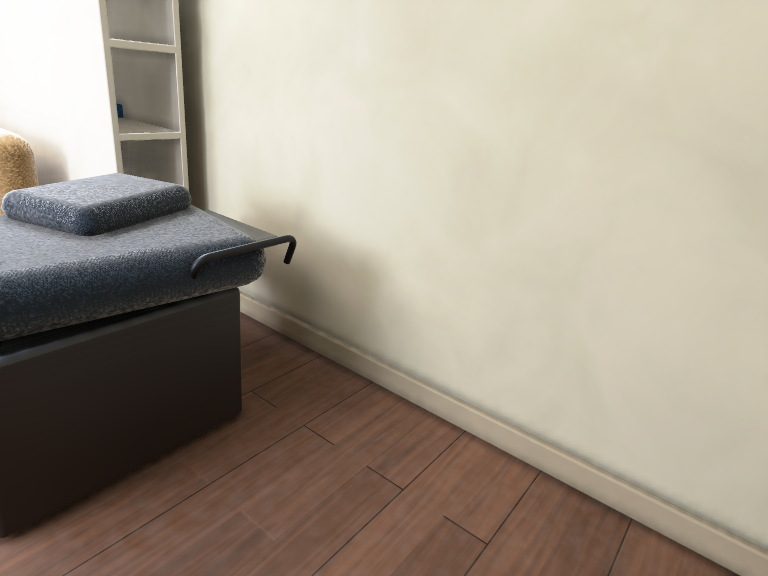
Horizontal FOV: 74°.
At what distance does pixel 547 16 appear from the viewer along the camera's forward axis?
4.280 feet

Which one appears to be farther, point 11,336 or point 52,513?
point 52,513

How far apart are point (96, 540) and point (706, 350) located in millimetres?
1593

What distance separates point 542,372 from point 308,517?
2.651 ft

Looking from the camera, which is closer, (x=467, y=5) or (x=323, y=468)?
(x=467, y=5)

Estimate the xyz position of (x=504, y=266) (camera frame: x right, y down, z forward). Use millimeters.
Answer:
(370, -66, 1560)

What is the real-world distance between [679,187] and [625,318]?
364mm

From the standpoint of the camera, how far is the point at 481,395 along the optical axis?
1737 millimetres

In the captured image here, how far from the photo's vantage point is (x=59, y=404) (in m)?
1.231

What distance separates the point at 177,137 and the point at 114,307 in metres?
1.189

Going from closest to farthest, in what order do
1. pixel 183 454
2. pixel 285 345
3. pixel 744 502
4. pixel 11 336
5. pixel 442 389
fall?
pixel 11 336
pixel 744 502
pixel 183 454
pixel 442 389
pixel 285 345

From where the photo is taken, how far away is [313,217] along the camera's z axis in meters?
2.020

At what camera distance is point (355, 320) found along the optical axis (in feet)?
6.635

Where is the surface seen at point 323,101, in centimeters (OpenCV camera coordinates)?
(-21.9, -67.4, 183.5)

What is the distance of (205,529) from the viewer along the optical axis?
51.86 inches

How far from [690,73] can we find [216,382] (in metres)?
1.528

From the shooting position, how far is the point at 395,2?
155.9cm

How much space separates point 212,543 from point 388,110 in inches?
53.79

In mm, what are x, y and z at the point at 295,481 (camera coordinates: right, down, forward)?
(-261, 571, 1498)

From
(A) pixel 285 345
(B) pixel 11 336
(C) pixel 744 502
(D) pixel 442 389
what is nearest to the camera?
(B) pixel 11 336

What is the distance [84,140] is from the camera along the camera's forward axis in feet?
7.053

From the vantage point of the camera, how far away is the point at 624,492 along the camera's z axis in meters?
1.475

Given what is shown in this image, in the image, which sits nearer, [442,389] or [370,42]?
[370,42]
